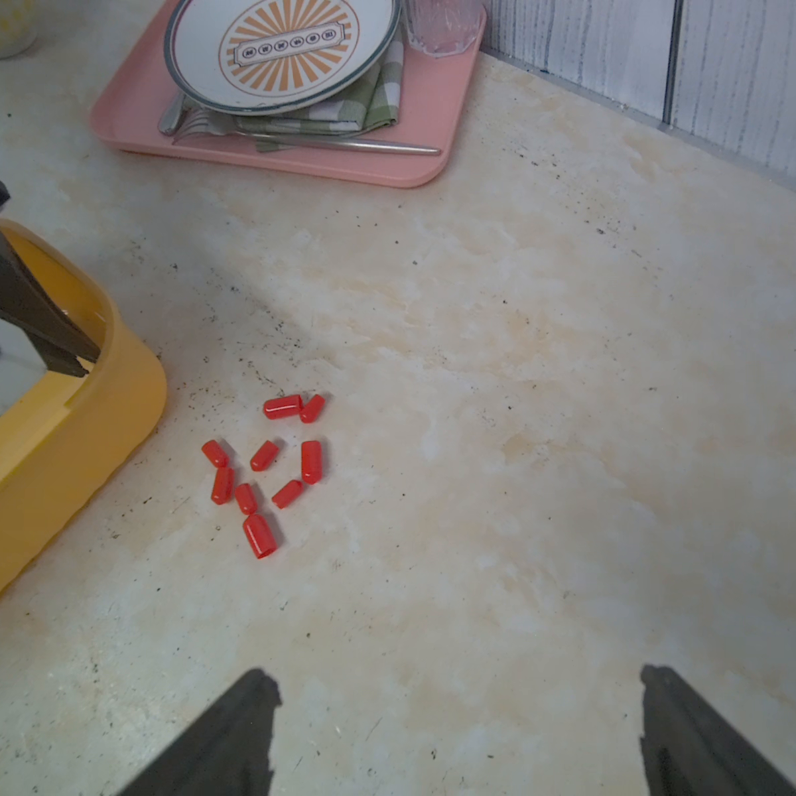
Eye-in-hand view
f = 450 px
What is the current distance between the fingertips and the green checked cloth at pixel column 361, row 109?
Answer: 387 mm.
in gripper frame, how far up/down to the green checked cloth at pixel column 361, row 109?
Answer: 135 mm up.
